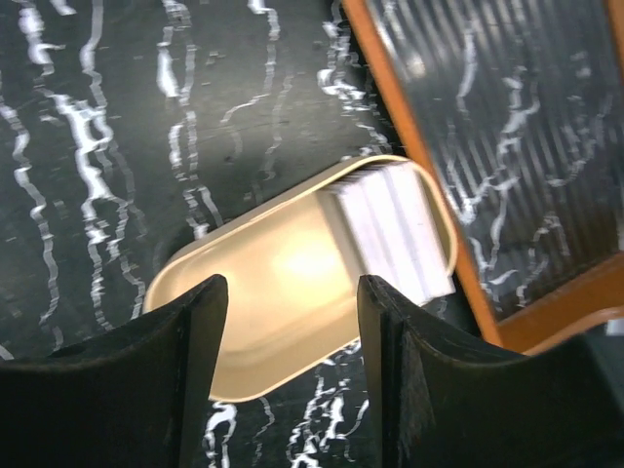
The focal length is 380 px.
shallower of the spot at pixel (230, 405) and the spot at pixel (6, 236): The spot at pixel (6, 236).
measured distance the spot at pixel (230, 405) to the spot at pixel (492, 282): 0.225 metres.
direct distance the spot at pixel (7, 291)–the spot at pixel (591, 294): 0.413 metres.
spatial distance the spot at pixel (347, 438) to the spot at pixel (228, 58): 0.297 metres.
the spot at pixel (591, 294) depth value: 0.294 metres.
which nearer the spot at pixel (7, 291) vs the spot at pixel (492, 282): The spot at pixel (7, 291).
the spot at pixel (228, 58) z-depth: 0.235 metres.
